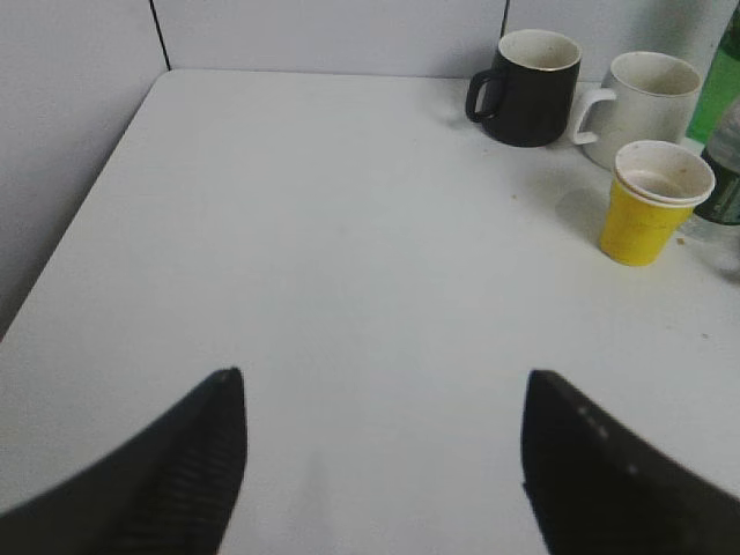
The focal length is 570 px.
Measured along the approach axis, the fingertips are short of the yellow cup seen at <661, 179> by 36.3 centimetres.
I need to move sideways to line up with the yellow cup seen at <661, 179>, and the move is 23.5 centimetres to the right.
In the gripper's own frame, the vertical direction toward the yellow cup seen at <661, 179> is down.
